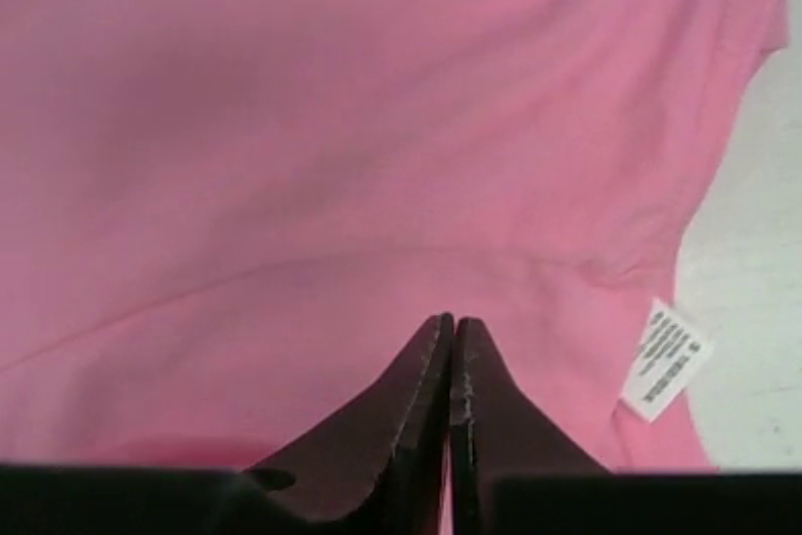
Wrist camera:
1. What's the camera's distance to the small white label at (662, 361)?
The small white label at (662, 361) sits about 242 mm away.
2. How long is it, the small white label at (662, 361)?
Around 33 mm long.
